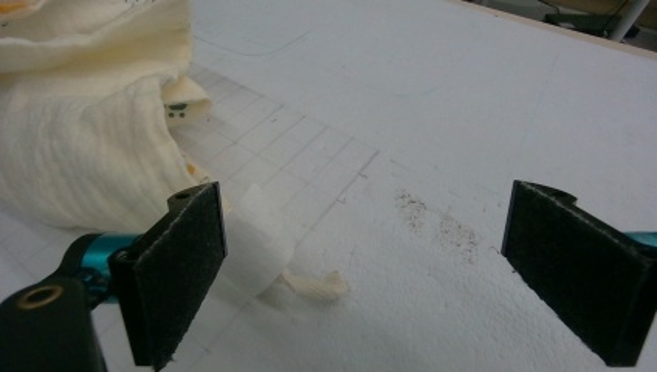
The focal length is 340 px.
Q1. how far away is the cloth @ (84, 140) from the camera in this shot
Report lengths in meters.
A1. 0.144 m

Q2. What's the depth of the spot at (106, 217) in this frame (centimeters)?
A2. 14.7 cm

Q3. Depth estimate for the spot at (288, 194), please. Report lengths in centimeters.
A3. 18.9 cm

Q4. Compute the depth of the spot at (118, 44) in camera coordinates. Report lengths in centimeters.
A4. 18.6 cm

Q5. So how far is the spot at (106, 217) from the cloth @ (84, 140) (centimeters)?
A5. 3.5 cm

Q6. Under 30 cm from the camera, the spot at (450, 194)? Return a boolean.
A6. true

